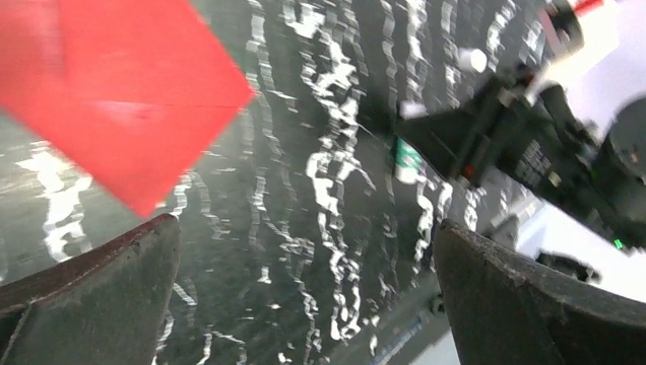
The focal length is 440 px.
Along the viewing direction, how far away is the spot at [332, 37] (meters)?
0.332 m

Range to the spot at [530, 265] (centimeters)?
10.1 cm

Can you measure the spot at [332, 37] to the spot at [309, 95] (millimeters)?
49 mm

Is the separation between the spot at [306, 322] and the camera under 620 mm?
yep

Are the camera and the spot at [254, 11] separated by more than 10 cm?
yep

